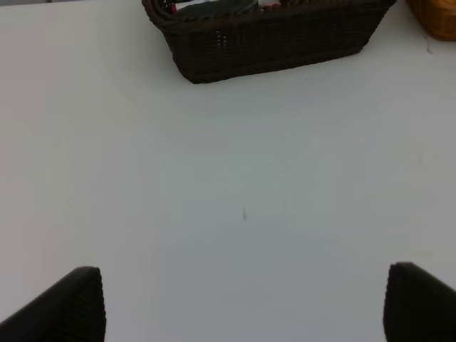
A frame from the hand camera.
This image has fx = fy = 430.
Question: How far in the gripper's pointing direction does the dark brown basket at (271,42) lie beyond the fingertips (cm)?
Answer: 39.5 cm.

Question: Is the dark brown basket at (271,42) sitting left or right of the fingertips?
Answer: Right.

